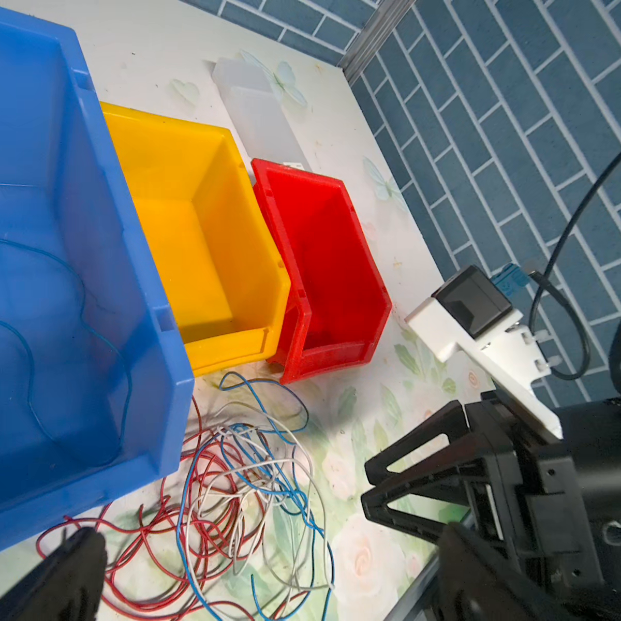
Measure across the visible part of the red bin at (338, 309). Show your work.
Actual span ≈ 18.0 cm
Edges: (316, 174), (334, 370)
Span in pixels = √((334 - 316)² + (370 - 174)²) = 197 px
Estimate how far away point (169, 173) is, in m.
0.29
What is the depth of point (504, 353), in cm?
18.3
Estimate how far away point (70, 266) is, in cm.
25.6
